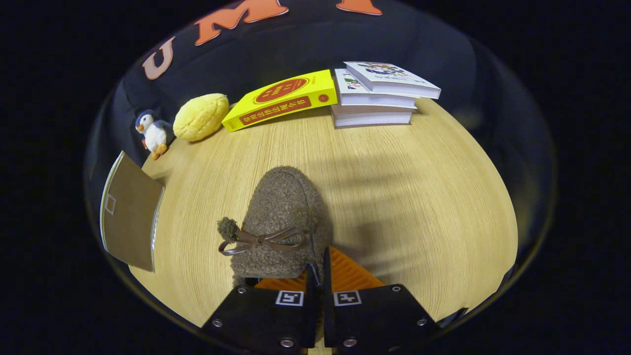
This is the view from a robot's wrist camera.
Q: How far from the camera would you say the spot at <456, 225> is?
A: 15.6 cm
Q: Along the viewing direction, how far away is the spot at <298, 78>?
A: 33.5 cm
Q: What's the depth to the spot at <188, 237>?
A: 19.4 cm
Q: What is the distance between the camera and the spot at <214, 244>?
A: 18.5 cm
